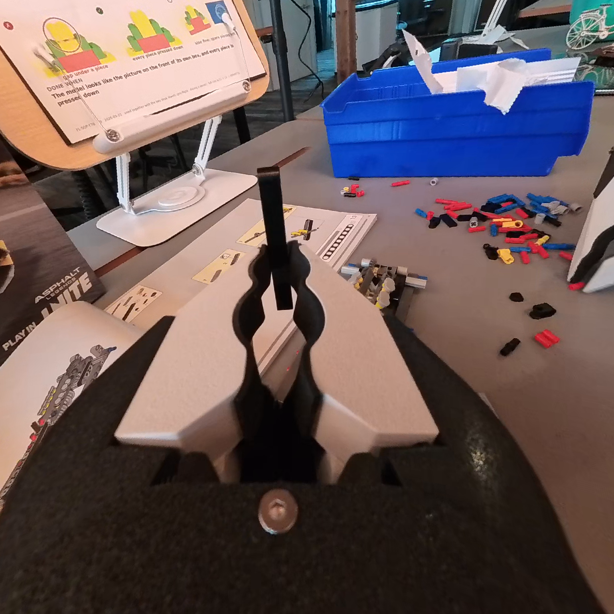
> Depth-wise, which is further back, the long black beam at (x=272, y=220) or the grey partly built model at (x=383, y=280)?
the grey partly built model
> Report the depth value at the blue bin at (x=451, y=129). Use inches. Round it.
15 inches
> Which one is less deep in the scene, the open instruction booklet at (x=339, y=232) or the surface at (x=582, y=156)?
the open instruction booklet at (x=339, y=232)
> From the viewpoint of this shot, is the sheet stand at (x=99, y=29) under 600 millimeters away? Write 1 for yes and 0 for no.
1
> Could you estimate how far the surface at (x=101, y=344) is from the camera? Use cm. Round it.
24 centimeters
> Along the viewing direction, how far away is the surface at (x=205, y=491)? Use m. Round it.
0.05 meters
